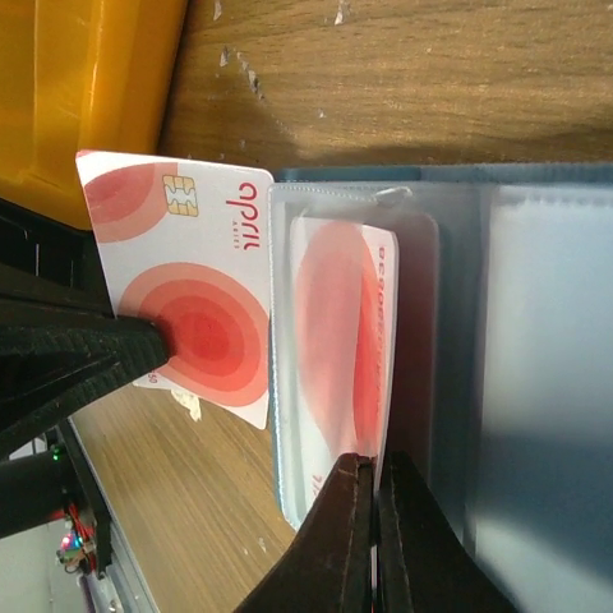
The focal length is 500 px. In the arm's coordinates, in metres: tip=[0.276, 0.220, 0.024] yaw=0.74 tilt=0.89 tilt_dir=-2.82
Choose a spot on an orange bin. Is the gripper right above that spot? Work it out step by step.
Orange bin: pixel (67, 77)
Where the gripper would land: (423, 460)
Gap right in the image ≈ -0.114 m
Gap up in the image ≈ 0.097 m
Image right, in the arm's axes = (cos(yaw), sin(yaw)) = (cos(0.74), sin(0.74)) = (0.738, 0.674)
Image up, in the arm's axes = (-sin(yaw), cos(yaw)) = (-0.674, 0.738)
Move = gap right × image right + gap up × image up = -0.114 × (0.738, 0.674) + 0.097 × (-0.674, 0.738) = (-0.150, -0.005) m
Target = tip + move = (0.276, 0.220) + (-0.150, -0.005) = (0.126, 0.215) m
Distance to move = √((-0.150)² + (-0.005)²) = 0.150 m
Lined up (within 0.02 m)? 0.150 ≥ 0.02, so no
